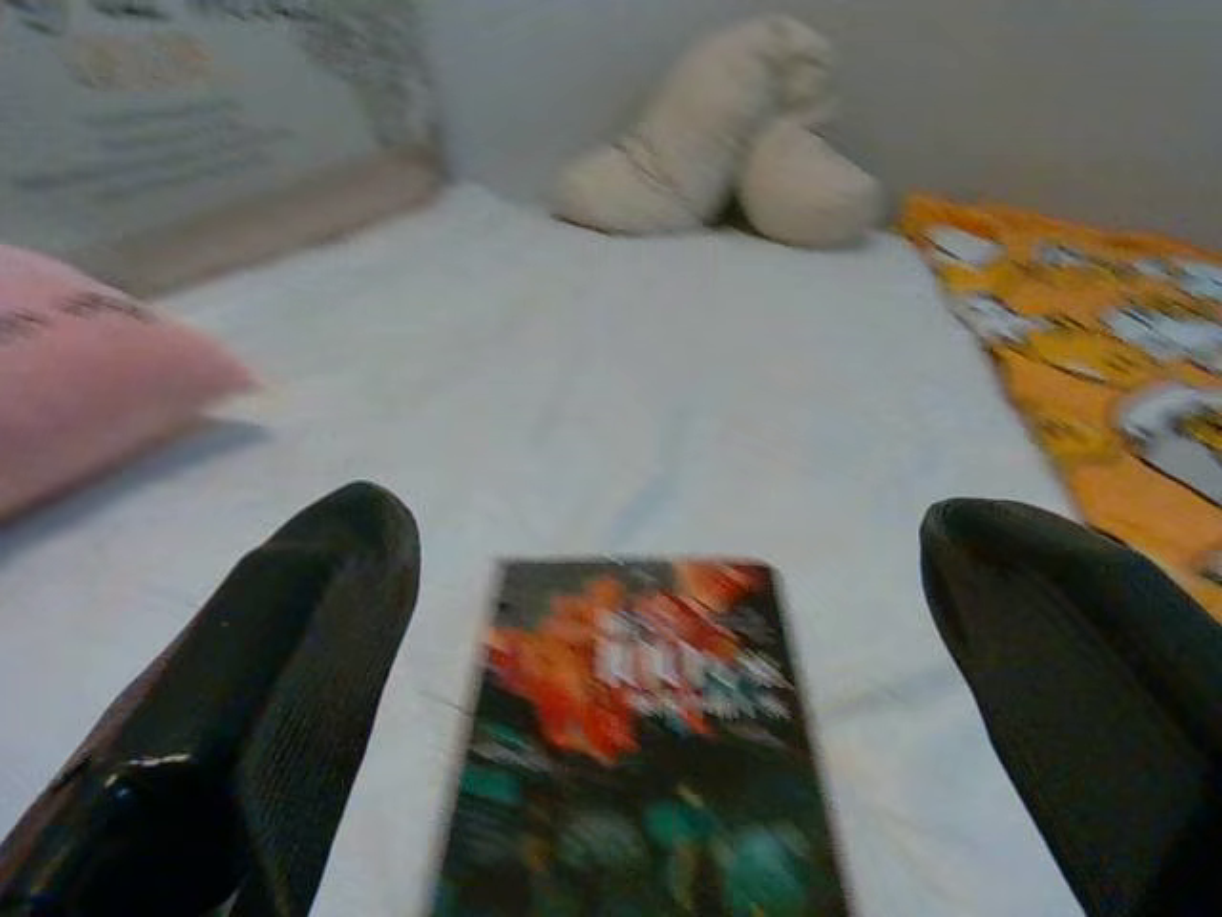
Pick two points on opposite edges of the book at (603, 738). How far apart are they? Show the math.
True span ≈ 12.8 cm
Opposite edges: (468, 738), (808, 738)
Apparent span = 808 − 468 = 340 px
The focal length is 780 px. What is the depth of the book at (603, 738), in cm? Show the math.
Depth = focal length × true span / apparent span = 780 × 12.8 / 340 = 29.4 cm
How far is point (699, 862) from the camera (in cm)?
24.9
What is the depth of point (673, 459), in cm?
51.1
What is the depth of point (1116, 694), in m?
0.066
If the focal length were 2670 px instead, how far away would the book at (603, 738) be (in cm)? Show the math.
Depth = focal length × true span / apparent span = 2670 × 12.8 / 340 = 100.5 cm
